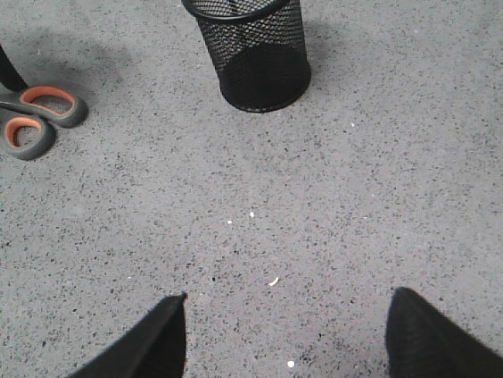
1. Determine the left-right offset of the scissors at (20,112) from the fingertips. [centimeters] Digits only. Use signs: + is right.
-24.3
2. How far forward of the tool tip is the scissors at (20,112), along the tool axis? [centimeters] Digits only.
31.5
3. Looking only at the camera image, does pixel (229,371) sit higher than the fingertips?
no
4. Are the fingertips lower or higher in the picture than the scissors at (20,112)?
lower
